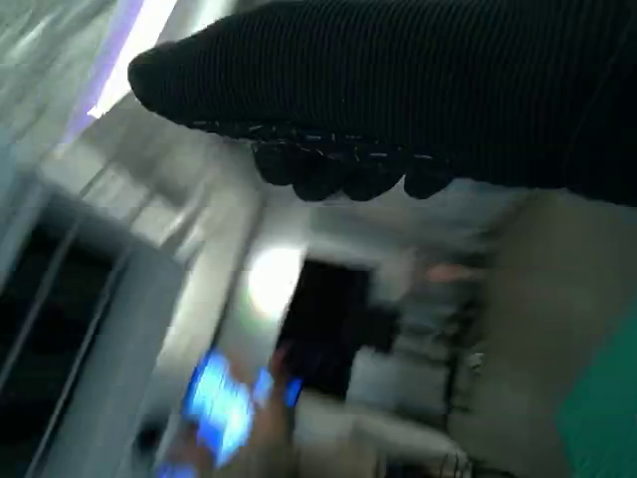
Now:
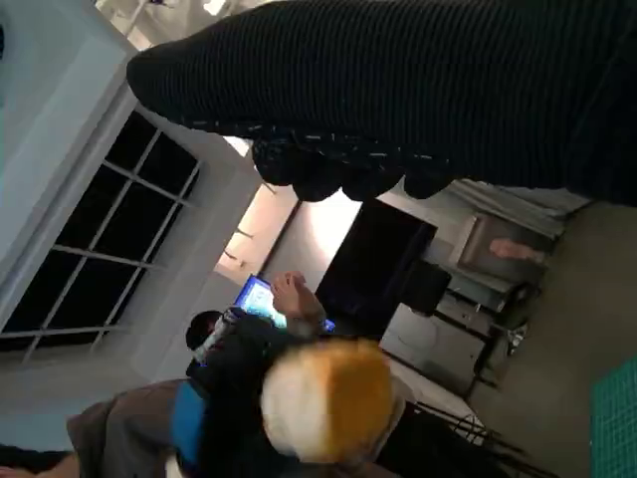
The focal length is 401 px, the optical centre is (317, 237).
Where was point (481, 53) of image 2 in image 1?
on the gripper
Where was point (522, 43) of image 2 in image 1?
on the gripper
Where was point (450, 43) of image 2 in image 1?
on the gripper
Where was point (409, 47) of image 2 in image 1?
on the gripper
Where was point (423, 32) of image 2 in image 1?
on the gripper
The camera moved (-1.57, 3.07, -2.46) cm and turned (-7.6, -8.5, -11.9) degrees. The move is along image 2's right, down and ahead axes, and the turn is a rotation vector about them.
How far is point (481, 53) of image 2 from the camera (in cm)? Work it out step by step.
In image 1: it moves with the camera, so can't triangulate
Depth by eye ≈ 6.0 cm
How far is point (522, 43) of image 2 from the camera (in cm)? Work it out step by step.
In image 1: it moves with the camera, so can't triangulate
Depth by eye ≈ 5.8 cm
